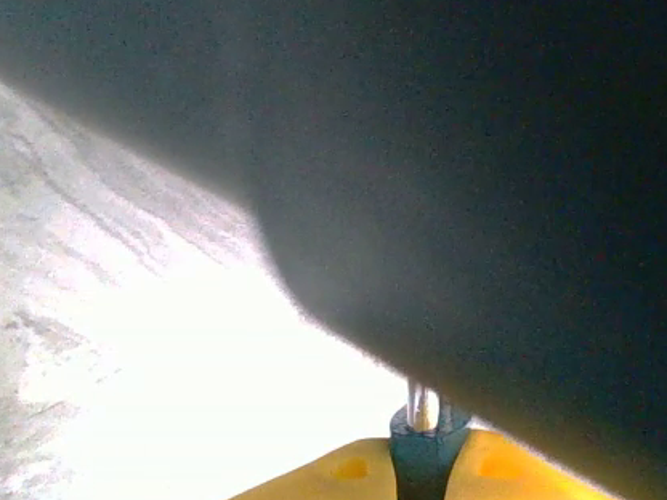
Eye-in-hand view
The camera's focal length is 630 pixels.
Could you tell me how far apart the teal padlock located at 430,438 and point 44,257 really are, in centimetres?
5.6 centimetres
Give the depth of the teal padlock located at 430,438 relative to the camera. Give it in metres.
0.083 metres
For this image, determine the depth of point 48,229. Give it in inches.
3.4 inches
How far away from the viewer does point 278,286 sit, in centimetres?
13.9 centimetres
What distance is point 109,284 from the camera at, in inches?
3.9 inches
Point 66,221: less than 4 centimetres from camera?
no
